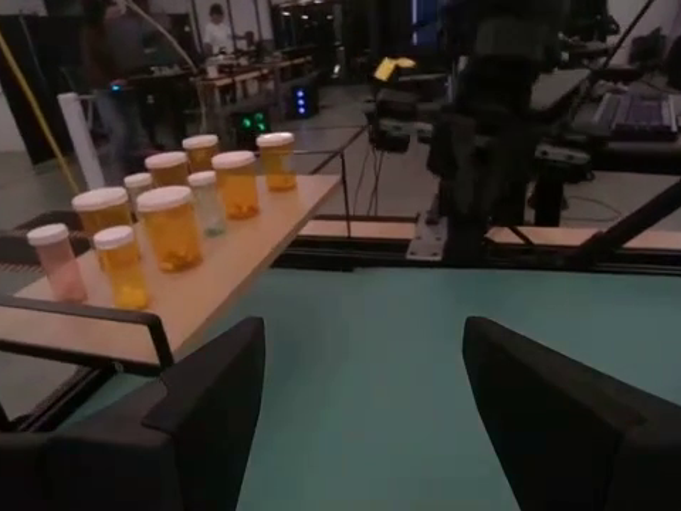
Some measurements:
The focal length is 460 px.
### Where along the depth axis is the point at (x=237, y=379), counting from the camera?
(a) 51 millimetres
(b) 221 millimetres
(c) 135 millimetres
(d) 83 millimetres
d

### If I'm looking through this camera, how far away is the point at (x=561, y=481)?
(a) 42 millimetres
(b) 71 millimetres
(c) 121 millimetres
b

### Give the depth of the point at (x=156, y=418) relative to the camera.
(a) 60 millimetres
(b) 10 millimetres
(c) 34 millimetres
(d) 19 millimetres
a

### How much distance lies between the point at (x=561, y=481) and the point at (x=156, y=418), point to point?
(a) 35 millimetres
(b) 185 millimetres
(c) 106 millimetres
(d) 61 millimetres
d

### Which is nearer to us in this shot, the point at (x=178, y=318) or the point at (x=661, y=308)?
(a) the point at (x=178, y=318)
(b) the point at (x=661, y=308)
a

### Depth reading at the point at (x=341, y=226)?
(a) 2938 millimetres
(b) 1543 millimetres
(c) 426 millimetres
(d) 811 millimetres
d

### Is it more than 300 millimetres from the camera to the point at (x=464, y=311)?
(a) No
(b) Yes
b

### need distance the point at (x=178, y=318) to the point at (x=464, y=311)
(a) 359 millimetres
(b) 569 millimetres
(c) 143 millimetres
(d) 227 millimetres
a

